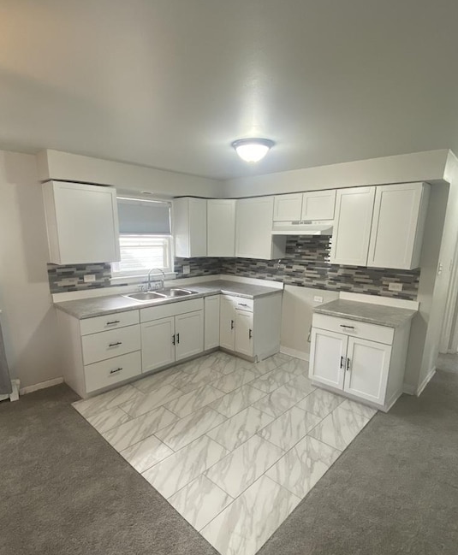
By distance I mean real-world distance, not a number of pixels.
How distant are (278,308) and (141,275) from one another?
1896 millimetres

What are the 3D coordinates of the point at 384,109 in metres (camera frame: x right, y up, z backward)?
(0.91, 1.00, -1.67)

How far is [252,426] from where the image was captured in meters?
2.53

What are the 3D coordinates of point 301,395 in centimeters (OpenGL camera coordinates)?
(73, -120, -304)

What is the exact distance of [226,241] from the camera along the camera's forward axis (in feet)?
13.3

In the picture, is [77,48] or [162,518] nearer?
[77,48]

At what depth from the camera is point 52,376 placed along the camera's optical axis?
3106mm

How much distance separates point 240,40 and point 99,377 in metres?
2.94

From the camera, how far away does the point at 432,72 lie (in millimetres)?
1266

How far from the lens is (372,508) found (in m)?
1.89

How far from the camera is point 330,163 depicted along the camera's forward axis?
3038 mm

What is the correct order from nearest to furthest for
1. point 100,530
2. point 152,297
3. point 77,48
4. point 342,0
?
1. point 342,0
2. point 77,48
3. point 100,530
4. point 152,297

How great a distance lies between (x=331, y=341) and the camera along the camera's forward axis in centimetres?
301

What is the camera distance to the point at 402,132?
2081 mm

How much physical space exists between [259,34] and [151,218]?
9.81ft

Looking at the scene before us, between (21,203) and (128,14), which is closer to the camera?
(128,14)

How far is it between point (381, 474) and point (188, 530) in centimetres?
138

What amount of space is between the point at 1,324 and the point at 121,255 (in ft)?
4.60

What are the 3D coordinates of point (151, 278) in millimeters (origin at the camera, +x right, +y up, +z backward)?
(-1058, 1, -3742)

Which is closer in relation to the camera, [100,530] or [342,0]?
[342,0]

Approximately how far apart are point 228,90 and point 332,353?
8.51ft

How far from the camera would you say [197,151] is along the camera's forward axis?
8.41 ft

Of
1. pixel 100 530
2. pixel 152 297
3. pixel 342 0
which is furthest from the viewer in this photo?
pixel 152 297
